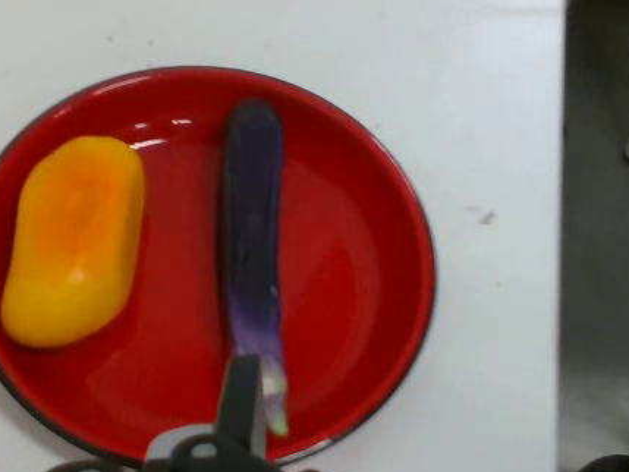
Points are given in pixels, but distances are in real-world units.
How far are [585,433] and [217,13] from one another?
2.473ft

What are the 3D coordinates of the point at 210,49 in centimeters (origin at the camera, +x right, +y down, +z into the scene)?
(-6.9, -12.4, 59.3)

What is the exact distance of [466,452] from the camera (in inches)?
18.05

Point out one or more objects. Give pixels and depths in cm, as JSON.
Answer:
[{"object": "eggplant", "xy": [254, 254], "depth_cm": 46.2}]

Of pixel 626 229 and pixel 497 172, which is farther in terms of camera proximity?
pixel 626 229

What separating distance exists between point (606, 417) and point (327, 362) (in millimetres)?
763

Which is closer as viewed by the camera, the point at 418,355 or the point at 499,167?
the point at 418,355

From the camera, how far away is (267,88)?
1.757 feet

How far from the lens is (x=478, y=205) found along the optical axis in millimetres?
549

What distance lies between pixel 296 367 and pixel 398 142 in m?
0.176

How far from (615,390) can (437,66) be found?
690 millimetres

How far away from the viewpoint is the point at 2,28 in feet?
1.897

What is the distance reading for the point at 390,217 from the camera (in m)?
0.504

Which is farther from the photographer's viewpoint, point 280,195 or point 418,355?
point 280,195

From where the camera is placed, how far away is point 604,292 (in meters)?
1.227

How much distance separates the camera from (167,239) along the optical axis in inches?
19.91

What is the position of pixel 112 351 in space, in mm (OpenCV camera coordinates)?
(-106, 60, 463)

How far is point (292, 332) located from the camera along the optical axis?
47.8cm
